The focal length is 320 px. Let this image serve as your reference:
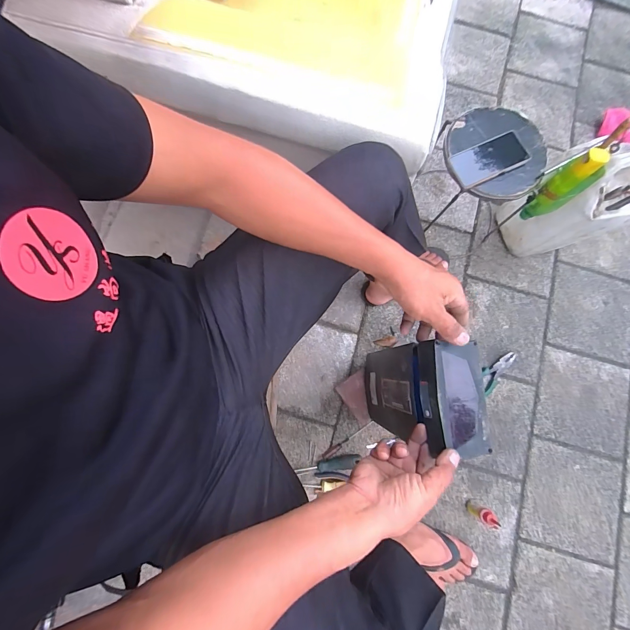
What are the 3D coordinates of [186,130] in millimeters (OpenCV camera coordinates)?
(-116, -165, 289)

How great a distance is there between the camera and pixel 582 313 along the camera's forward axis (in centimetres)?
89.1

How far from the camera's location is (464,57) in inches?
41.25

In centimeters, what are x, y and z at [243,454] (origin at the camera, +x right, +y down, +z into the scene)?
(-9.8, 19.2, 44.3)

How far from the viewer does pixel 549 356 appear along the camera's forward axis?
865 millimetres

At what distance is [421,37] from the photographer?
2.270 feet

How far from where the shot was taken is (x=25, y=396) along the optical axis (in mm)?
167

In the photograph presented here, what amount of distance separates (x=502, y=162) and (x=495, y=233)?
0.32m

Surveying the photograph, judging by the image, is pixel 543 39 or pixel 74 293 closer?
pixel 74 293

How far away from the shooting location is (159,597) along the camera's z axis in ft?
0.94

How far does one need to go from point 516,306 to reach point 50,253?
1.00m

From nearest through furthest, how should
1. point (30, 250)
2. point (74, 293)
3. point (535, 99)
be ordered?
1. point (30, 250)
2. point (74, 293)
3. point (535, 99)

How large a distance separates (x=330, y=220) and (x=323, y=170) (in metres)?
0.12

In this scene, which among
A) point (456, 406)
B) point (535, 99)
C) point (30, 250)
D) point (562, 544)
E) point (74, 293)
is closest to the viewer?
point (30, 250)

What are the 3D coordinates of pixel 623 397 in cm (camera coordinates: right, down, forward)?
(80.6, 21.5, 84.4)

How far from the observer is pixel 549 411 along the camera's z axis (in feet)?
2.75

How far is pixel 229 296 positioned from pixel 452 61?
1.13 m

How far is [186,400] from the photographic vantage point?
0.982 feet

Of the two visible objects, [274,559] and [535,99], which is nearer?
[274,559]

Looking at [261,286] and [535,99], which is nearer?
[261,286]

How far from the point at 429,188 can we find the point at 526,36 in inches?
26.01

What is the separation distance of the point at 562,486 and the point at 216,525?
2.797ft

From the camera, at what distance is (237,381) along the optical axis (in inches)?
17.09
